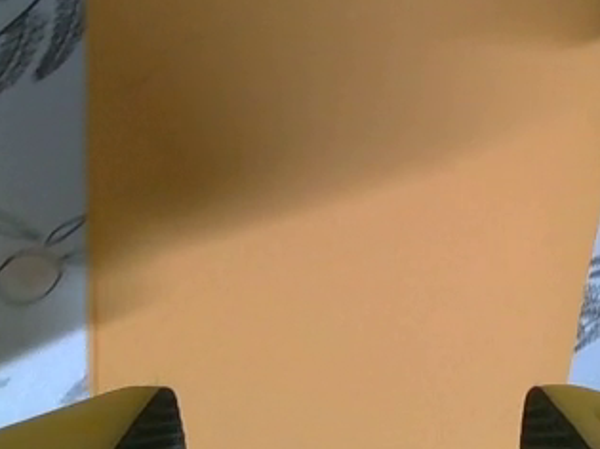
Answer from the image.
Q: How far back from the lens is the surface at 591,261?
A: about 6.1 in
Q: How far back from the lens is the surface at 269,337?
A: about 5.0 in
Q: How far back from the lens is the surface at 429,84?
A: about 4.8 in
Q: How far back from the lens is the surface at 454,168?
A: about 5.1 in
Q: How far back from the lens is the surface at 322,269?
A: about 5.0 in
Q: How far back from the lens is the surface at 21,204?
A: about 4.0 in
